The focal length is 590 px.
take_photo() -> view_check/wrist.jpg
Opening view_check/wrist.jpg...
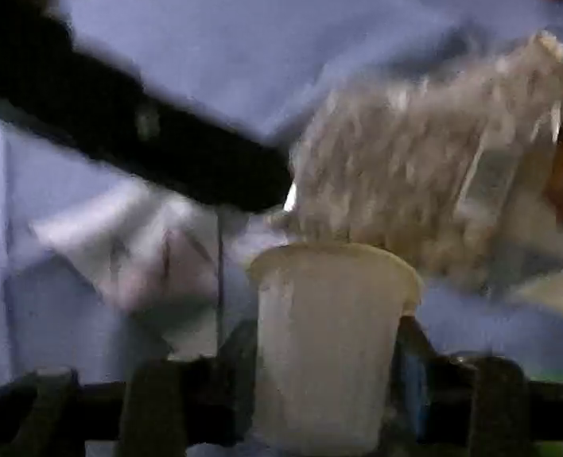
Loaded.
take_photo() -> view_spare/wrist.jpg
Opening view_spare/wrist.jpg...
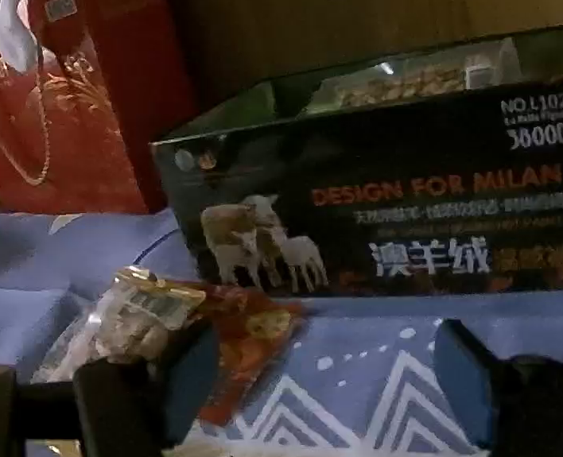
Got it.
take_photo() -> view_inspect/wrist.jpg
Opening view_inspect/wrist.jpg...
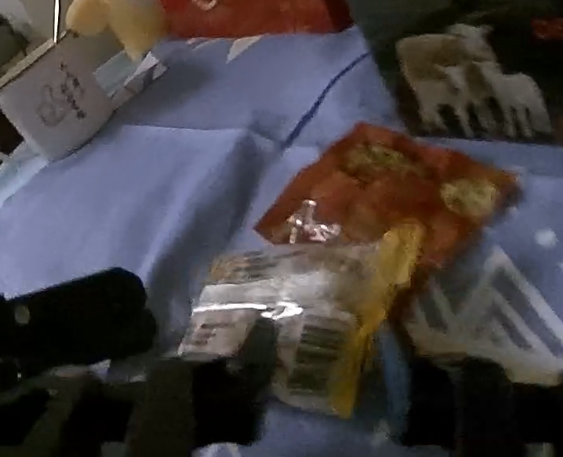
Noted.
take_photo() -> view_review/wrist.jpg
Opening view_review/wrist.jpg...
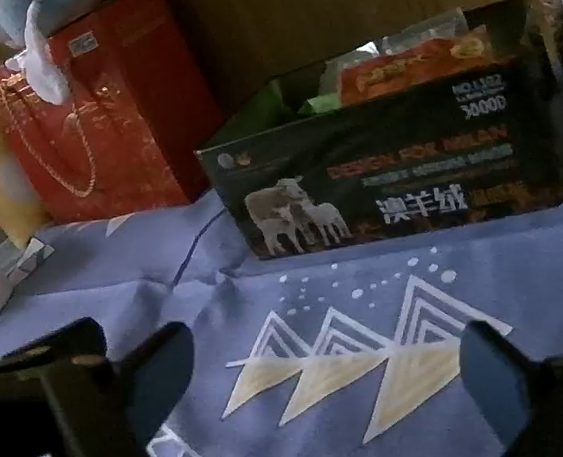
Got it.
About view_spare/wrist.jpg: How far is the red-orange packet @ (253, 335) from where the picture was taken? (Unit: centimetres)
24.2 cm

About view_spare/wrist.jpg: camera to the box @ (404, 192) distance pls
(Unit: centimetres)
22.2 cm

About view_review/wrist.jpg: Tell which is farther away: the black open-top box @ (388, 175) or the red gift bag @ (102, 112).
the red gift bag

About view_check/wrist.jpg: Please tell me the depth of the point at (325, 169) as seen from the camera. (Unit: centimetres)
21.5 cm

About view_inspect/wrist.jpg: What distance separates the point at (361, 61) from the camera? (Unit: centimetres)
32.1 cm

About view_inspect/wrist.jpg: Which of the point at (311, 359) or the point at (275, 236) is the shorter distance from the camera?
the point at (311, 359)

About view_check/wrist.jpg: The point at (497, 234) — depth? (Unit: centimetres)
18.1 cm

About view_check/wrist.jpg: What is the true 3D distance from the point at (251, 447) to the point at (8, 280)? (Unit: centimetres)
11.2 cm

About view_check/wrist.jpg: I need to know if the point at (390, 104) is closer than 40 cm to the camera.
yes

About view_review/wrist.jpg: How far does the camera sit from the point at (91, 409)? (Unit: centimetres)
7.9 cm

